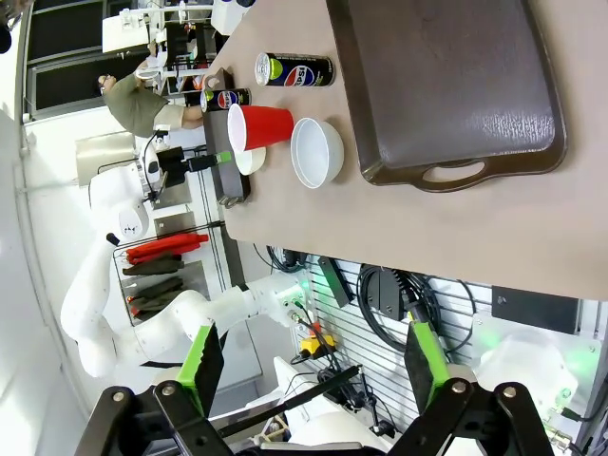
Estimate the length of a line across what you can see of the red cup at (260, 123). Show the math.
Actual size ≈ 7.8 cm
Endpoints: (259, 106), (262, 147)
Apparent size = √((262 − 259)² + (147 − 106)²) = 41 px
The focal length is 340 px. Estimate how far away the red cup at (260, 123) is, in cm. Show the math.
Distance = focal length × actual size / apparent size = 340 × 7.8 / 41 = 64.7 cm
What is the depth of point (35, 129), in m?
2.849
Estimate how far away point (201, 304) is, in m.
0.965
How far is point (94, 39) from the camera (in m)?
3.040
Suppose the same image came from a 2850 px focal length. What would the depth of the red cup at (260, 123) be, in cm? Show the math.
Distance = focal length × actual size / apparent size = 2850 × 7.8 / 41 = 542.2 cm
